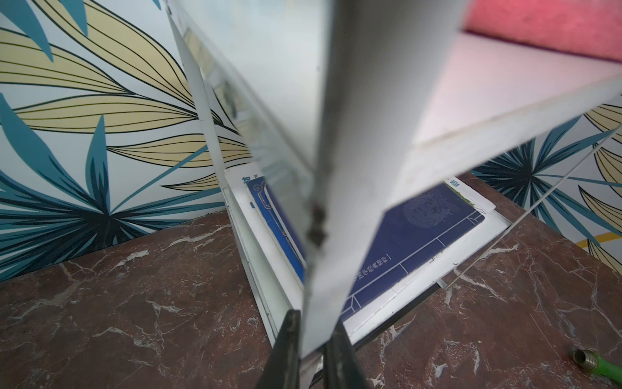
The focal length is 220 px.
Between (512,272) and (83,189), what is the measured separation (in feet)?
2.502

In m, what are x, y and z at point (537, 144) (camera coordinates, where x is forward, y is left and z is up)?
(0.544, -0.570, 0.115)

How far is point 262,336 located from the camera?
1.038ft

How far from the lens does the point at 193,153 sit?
39.0cm

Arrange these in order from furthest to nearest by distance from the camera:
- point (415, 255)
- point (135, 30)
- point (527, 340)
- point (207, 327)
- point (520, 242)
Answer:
point (520, 242), point (527, 340), point (207, 327), point (135, 30), point (415, 255)

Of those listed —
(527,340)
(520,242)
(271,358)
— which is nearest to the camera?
(271,358)

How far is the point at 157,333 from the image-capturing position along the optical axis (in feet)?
1.016

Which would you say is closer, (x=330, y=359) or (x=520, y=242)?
(x=330, y=359)

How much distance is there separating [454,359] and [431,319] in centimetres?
5.2

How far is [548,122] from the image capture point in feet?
0.231

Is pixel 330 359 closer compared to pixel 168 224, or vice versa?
pixel 330 359

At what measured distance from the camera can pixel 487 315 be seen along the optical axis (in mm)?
363

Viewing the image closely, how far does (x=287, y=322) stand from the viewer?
75 millimetres

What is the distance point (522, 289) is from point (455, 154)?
0.526 meters

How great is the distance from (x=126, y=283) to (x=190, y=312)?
4.78 inches

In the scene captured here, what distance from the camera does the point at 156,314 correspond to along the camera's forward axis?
0.325 metres

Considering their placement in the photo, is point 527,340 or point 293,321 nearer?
point 293,321

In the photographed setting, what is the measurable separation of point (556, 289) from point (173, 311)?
2.208 feet

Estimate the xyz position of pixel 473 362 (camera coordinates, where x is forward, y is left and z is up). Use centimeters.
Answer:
(31.7, -23.8, -23.0)

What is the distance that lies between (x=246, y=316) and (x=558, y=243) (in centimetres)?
67.0

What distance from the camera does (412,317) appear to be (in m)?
0.351

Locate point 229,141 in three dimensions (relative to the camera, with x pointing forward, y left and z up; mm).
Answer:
(410, 153, 91)

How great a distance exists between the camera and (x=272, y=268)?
0.180 m
